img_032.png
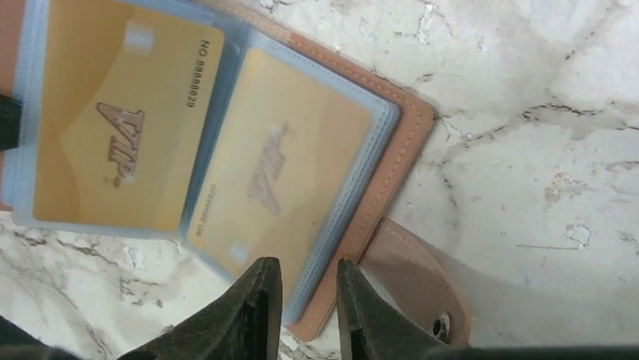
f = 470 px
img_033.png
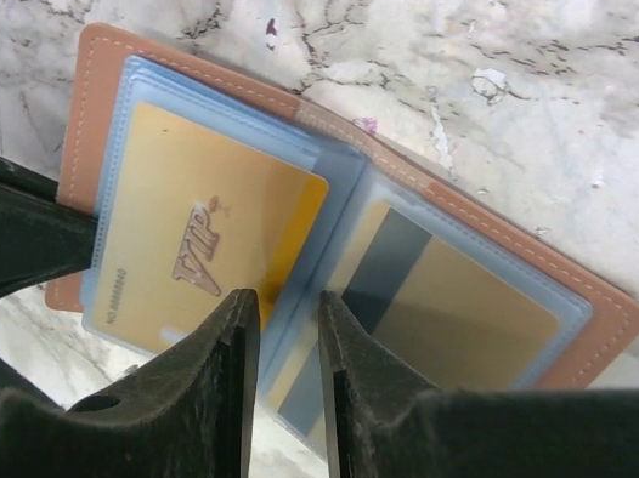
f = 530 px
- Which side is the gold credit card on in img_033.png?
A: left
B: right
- A
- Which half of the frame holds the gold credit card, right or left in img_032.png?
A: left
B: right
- A
